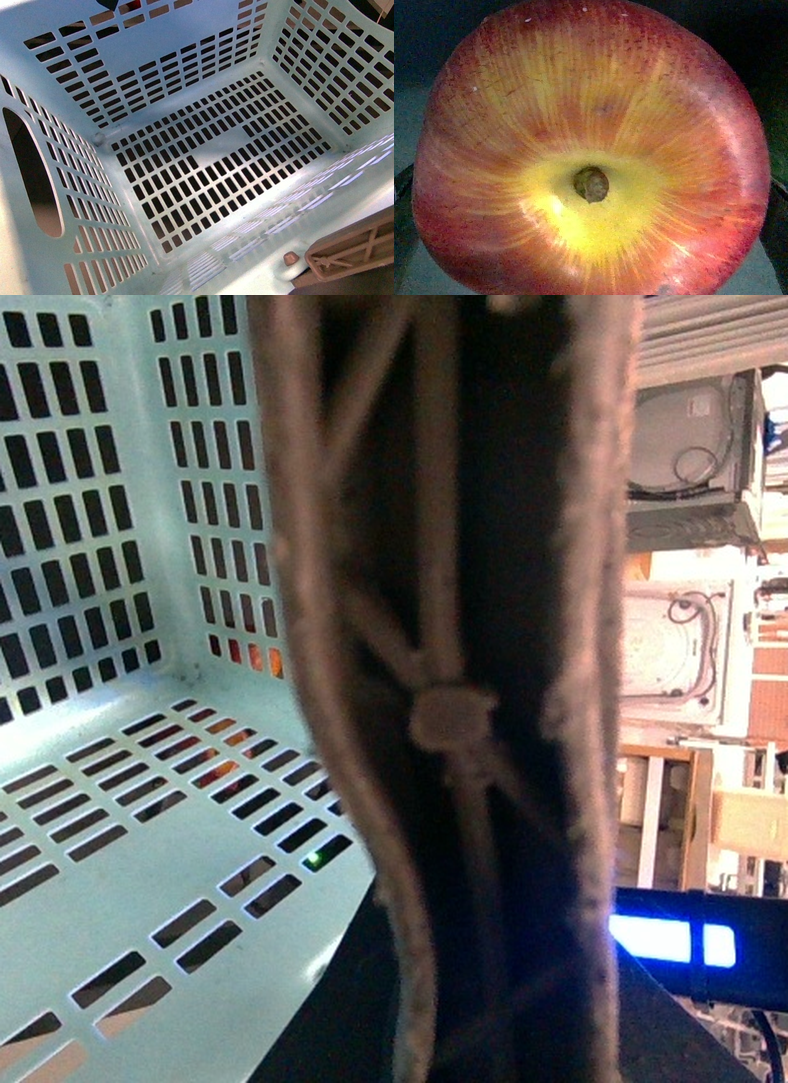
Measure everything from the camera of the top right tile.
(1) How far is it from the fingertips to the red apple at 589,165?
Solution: about 3.3 cm
